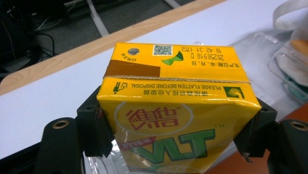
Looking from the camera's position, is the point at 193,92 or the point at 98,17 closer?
the point at 193,92

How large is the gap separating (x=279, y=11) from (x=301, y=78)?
0.114 metres

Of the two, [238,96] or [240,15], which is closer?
[238,96]

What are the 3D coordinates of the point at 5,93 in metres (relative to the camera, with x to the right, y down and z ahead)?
(-0.296, 0.012, 0.312)

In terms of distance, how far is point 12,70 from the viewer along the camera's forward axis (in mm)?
1192

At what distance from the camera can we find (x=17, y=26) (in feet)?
3.556

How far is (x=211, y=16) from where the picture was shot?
1.245ft

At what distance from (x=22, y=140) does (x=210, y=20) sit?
43.1 cm

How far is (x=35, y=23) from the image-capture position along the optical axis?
1583 mm

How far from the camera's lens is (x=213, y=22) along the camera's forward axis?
14.37 inches

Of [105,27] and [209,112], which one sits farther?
[105,27]

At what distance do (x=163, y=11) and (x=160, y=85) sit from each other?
5.385ft

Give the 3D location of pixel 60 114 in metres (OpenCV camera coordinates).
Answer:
(-0.152, 0.045, 0.255)

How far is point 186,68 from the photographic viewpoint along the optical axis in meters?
0.079

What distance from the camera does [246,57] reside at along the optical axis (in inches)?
11.65

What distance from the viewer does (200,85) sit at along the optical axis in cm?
7.2

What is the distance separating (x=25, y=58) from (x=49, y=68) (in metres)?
1.256
